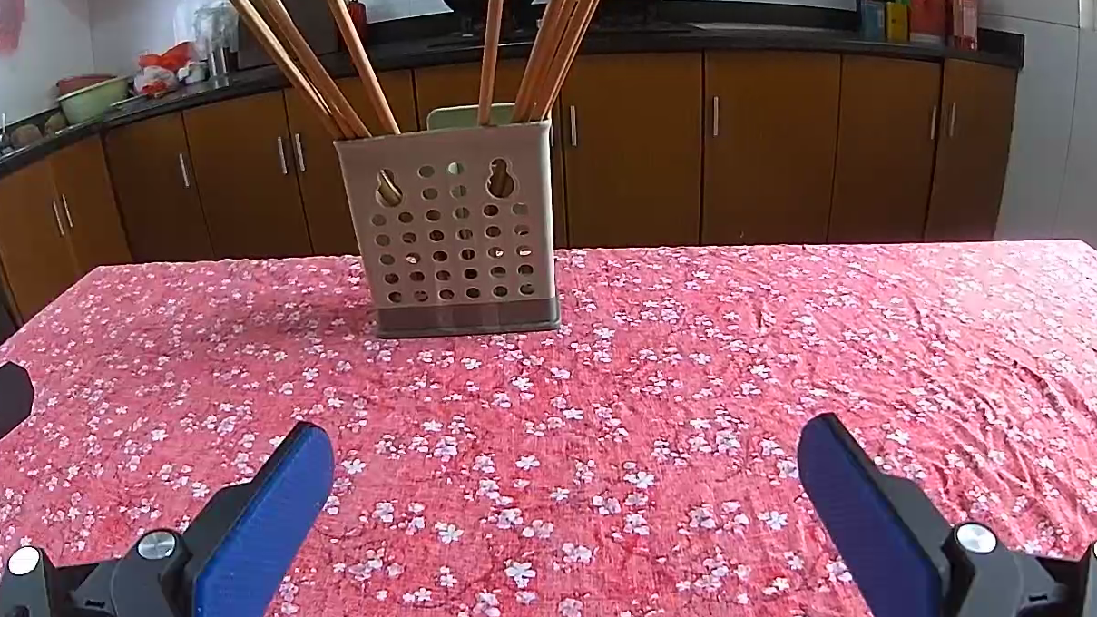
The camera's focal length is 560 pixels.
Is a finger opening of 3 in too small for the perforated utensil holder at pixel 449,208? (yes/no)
Yes.
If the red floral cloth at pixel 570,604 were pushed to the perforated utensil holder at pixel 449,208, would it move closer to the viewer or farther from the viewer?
Farther.
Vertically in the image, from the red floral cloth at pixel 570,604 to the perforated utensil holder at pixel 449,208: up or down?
Up.
